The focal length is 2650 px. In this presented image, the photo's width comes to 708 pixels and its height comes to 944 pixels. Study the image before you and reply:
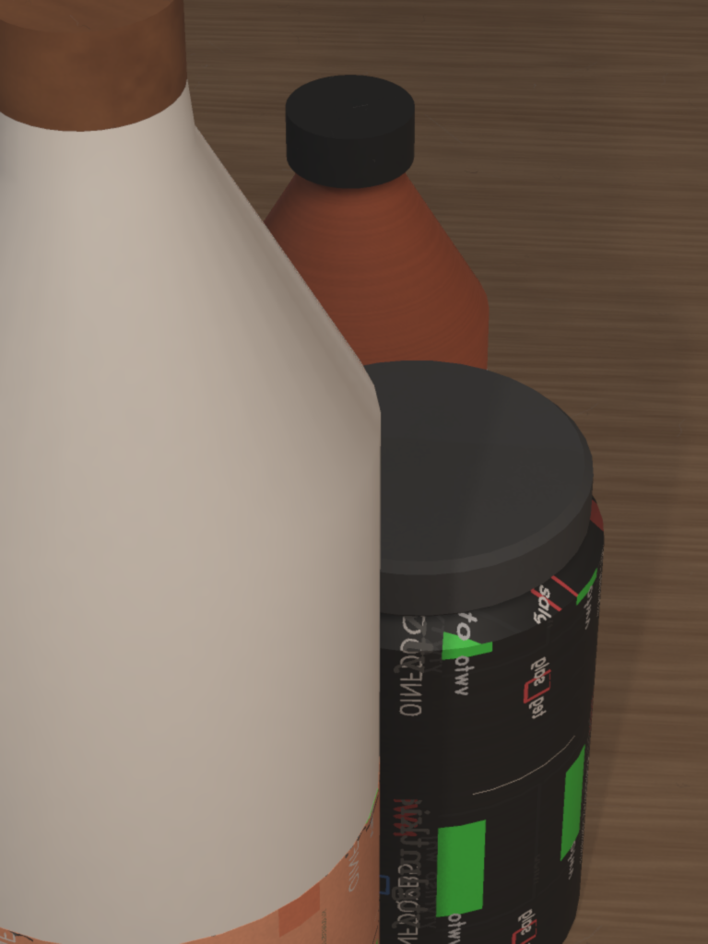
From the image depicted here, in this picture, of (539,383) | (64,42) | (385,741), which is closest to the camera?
(64,42)

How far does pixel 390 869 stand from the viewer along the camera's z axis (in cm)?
59.8

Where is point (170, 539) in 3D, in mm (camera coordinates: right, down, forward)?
(-28, 10, 397)

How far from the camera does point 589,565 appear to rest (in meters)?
0.578

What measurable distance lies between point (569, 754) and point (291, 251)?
0.437 ft

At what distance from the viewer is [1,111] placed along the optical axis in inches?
15.19

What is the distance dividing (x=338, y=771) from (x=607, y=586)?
1.058 feet

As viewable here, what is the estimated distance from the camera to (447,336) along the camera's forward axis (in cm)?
62.6

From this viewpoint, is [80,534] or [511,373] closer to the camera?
[80,534]

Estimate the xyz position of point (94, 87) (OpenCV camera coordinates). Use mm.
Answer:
(-37, -55, 377)

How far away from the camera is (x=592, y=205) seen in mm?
925

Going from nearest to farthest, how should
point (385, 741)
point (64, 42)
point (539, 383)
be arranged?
1. point (64, 42)
2. point (385, 741)
3. point (539, 383)

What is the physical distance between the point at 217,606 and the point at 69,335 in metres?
0.048

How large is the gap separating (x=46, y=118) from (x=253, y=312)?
45 millimetres

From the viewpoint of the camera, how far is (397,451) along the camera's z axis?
0.580 m

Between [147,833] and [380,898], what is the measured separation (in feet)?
0.607

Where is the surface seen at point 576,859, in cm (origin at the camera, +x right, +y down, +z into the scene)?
(5.3, 9.3, 63.4)

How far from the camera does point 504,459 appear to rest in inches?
22.74

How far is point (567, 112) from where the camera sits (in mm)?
976

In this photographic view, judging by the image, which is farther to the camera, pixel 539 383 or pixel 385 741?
pixel 539 383

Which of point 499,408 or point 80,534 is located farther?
point 499,408

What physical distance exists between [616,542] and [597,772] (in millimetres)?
97

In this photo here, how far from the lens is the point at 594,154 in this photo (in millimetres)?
952
